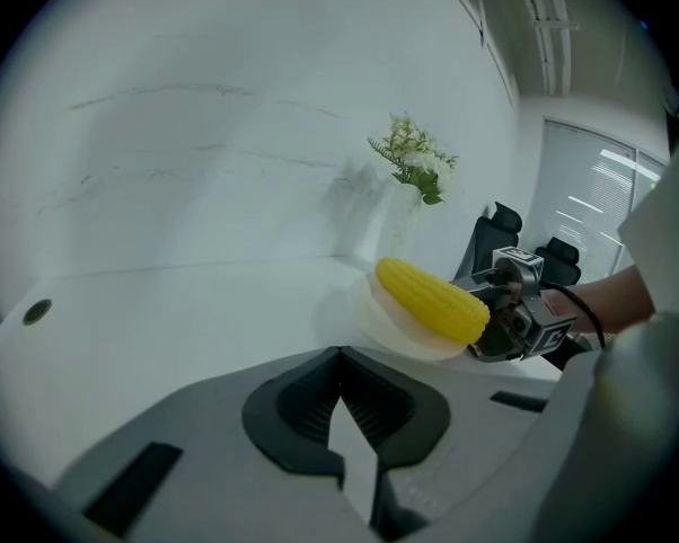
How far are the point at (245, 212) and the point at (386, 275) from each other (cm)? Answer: 27.6 cm
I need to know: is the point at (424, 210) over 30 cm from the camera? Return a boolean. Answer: true
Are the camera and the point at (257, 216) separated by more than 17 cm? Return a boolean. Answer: true
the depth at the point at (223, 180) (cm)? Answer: 24.1 cm
